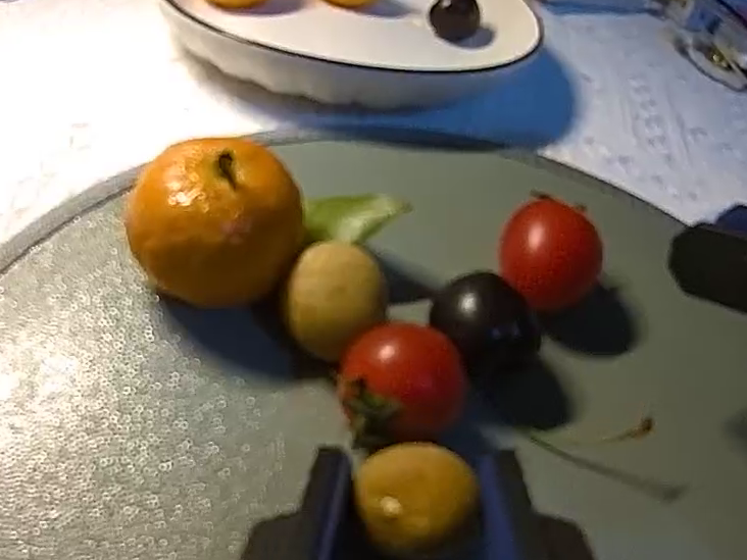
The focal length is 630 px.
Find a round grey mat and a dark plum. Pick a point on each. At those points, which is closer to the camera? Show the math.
Round grey mat: at (58, 473), depth ≈ 11.5 cm
Dark plum: at (484, 322), depth ≈ 14.5 cm
Compare the depths: 11.5 < 14.5
Closer to the camera: round grey mat
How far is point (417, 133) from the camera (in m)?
0.228
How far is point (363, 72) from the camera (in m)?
0.199
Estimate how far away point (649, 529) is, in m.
0.141
